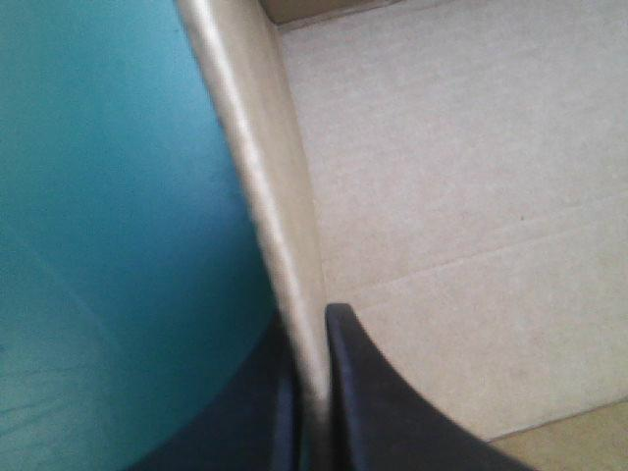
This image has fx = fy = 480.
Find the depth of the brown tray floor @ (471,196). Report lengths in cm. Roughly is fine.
roughly 19 centimeters
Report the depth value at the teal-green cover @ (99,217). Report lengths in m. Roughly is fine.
roughly 0.20 meters
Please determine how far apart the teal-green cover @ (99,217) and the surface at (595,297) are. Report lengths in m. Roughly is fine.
roughly 0.20 meters
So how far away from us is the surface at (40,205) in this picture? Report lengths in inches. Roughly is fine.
roughly 8 inches
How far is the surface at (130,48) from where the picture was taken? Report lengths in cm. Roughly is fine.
roughly 21 centimeters
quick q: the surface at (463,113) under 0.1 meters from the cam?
nope
